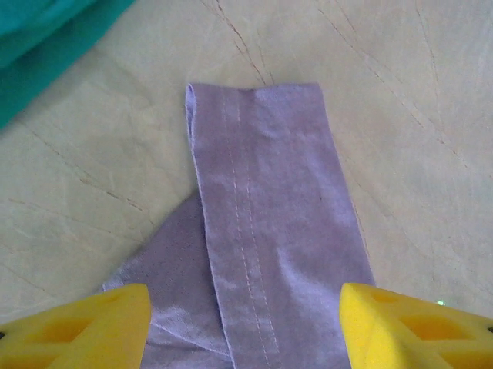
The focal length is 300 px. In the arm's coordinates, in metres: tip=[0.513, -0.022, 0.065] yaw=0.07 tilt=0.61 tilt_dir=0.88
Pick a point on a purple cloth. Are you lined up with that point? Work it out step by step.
Purple cloth: at (245, 292)
Going straight down, the gripper lands at: (202, 266)
Offset right in the image ≈ 0.020 m
Offset up in the image ≈ -0.015 m
Image right, in the arm's axes = (cos(yaw), sin(yaw)) = (cos(0.07), sin(0.07)) = (0.998, 0.070)
Image up, in the arm's axes = (-sin(yaw), cos(yaw)) = (-0.070, 0.998)
Move = offset right · image right + offset up · image up = 0.020 · (0.998, 0.070) + (-0.015) · (-0.070, 0.998) = (0.021, -0.014) m
New position = tip + move = (0.513, -0.022) + (0.021, -0.014) = (0.534, -0.036) m
Length of the move = √(0.021² + (-0.014)²) = 0.025 m
Lined up (within 0.02 m)? 0.025 ≥ 0.02, so no
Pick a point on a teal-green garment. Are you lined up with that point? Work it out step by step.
Teal-green garment: at (45, 34)
Going straight down, the gripper lands at: (202, 266)
Offset right in the image ≈ -0.053 m
Offset up in the image ≈ 0.079 m
Image right, in the arm's axes = (cos(yaw), sin(yaw)) = (cos(0.07), sin(0.07)) = (0.998, 0.070)
Image up, in the arm's axes = (-sin(yaw), cos(yaw)) = (-0.070, 0.998)
Move = offset right · image right + offset up · image up = -0.053 · (0.998, 0.070) + 0.079 · (-0.070, 0.998) = (-0.058, 0.075) m
New position = tip + move = (0.513, -0.022) + (-0.058, 0.075) = (0.455, 0.053) m
Length of the move = √((-0.058)² + 0.075²) = 0.095 m
Lined up (within 0.02 m)? 0.095 ≥ 0.02, so no
